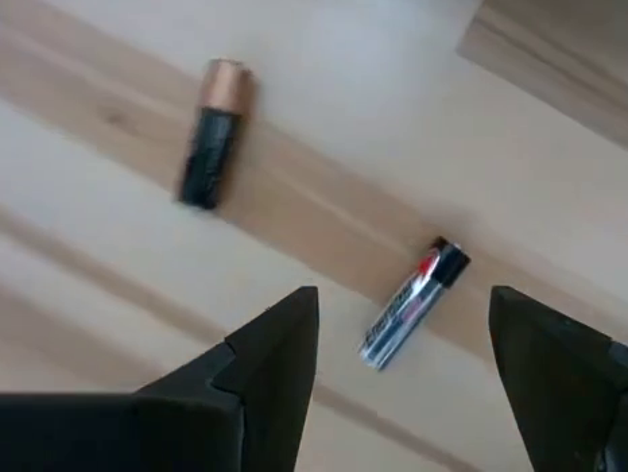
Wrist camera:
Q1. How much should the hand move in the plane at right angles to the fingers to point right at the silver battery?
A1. Right by 0.6 cm, down by 1.7 cm

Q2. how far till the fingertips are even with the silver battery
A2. 2.9 cm

